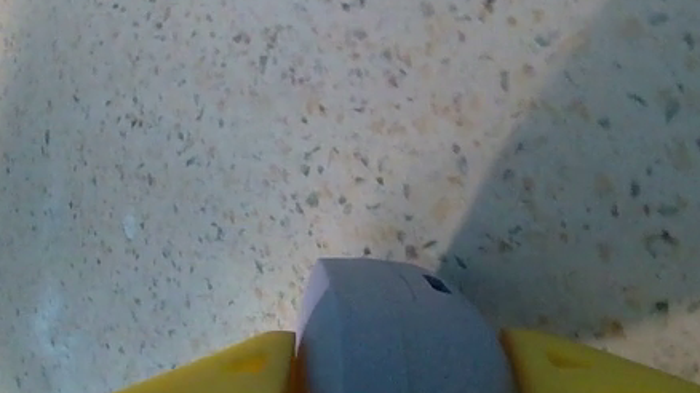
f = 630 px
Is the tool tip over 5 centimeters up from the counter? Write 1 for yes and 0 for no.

0

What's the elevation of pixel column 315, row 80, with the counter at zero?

0.0 centimeters

